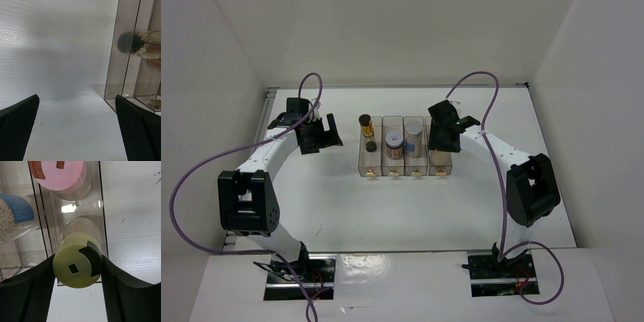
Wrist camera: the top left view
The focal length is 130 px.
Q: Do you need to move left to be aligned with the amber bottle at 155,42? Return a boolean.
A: False
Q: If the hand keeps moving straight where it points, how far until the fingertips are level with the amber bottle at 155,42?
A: 7.0 cm.
